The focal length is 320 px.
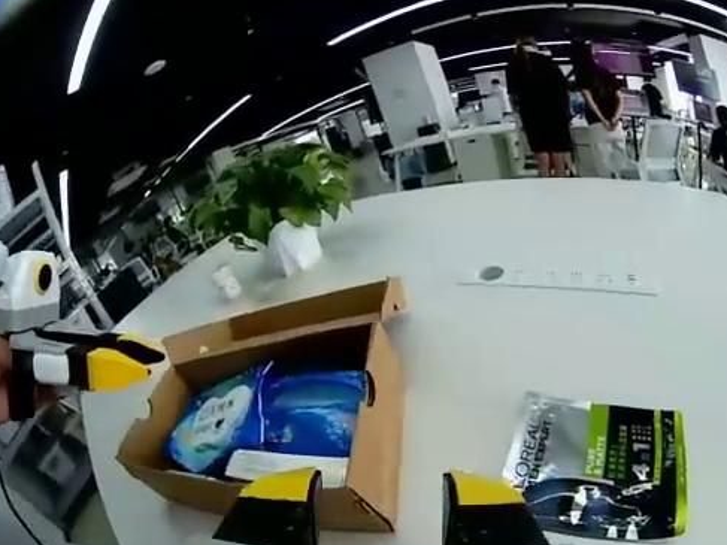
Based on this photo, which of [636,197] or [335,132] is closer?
[636,197]

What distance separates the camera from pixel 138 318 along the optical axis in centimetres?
105.6

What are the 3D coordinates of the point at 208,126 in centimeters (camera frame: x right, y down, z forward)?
(-287.8, -284.1, 495.0)

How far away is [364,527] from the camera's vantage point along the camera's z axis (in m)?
0.169

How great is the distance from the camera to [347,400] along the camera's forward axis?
0.774 ft

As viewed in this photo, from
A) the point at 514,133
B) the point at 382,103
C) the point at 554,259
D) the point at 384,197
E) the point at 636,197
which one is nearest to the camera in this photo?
the point at 554,259

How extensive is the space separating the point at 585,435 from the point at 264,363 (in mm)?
313

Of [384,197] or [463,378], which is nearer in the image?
[463,378]

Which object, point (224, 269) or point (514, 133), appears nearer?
point (224, 269)

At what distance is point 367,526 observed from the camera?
0.544 feet

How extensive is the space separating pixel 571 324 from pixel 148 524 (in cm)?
55.4

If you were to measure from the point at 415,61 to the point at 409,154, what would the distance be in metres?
1.969

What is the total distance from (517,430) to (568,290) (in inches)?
8.70

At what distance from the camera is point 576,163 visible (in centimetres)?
223.3

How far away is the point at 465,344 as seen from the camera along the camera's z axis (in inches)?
13.06

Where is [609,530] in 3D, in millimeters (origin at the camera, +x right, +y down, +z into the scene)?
(164, 162, 104)

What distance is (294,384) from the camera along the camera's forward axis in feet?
0.880

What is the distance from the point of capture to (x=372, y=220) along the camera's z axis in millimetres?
909

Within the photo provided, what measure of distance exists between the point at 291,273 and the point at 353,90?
19.315 ft

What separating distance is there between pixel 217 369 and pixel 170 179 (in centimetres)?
635.8

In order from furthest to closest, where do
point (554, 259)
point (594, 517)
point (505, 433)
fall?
point (554, 259)
point (505, 433)
point (594, 517)

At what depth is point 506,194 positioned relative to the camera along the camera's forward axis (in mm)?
753

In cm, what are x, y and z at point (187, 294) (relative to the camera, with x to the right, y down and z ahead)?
(-62.9, 5.8, 100.1)
